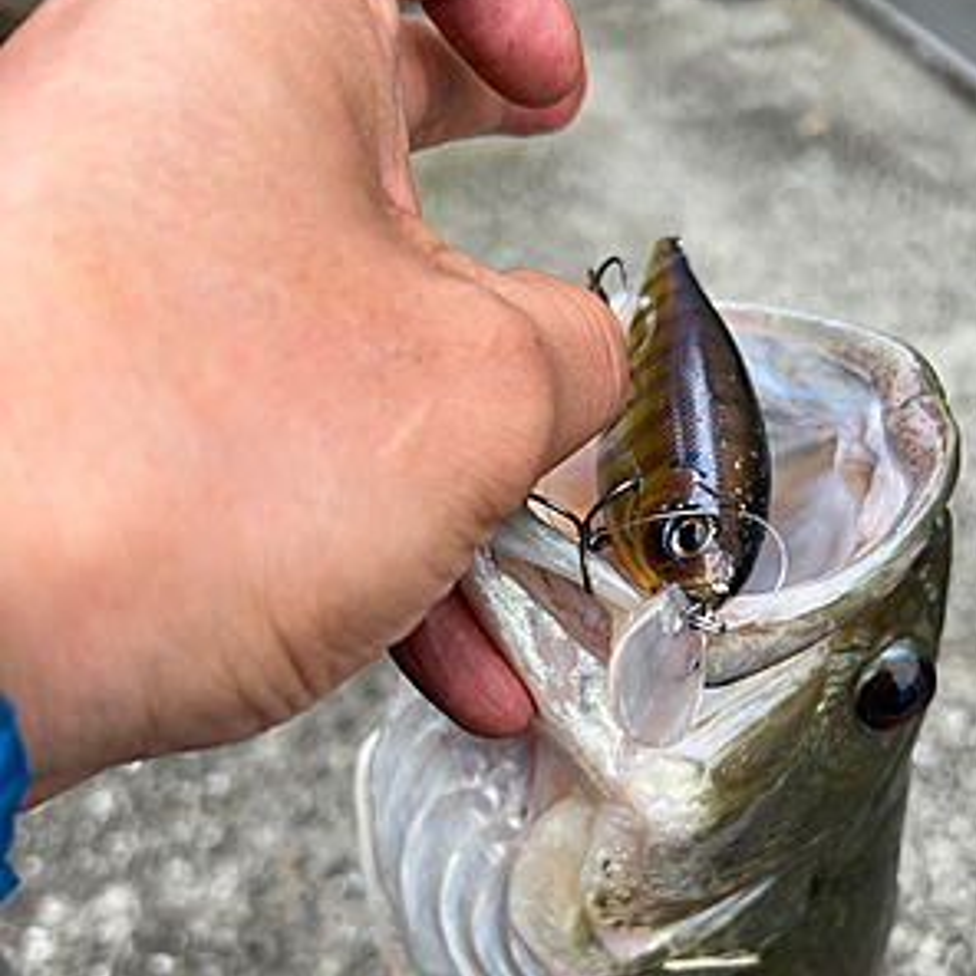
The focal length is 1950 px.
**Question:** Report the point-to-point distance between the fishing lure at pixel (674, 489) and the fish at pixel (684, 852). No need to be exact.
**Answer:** 0.05 m

